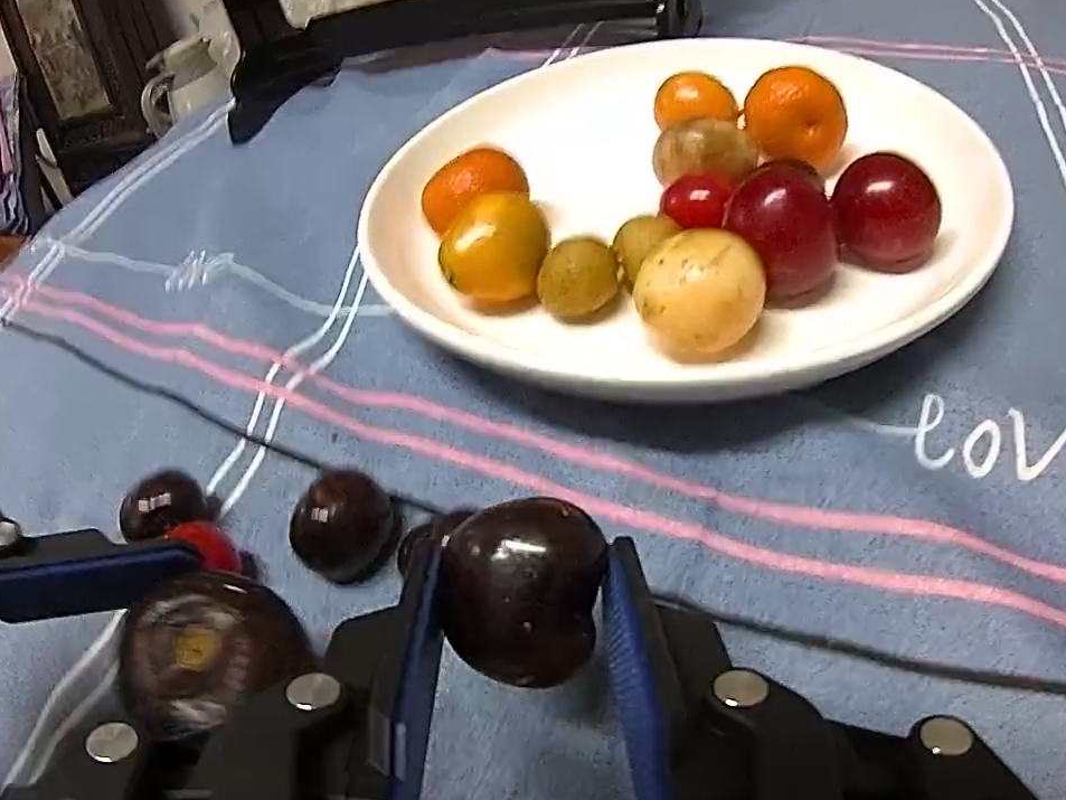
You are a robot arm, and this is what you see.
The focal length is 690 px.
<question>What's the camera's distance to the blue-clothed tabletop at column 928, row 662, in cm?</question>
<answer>12.9cm</answer>
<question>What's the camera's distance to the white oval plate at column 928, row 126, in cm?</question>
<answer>24.3cm</answer>
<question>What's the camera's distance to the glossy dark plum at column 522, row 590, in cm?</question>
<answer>10.6cm</answer>
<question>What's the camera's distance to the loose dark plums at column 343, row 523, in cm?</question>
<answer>17.8cm</answer>
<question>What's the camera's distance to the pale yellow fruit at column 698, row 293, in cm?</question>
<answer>18.5cm</answer>
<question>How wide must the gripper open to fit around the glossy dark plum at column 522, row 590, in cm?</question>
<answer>2.6cm</answer>
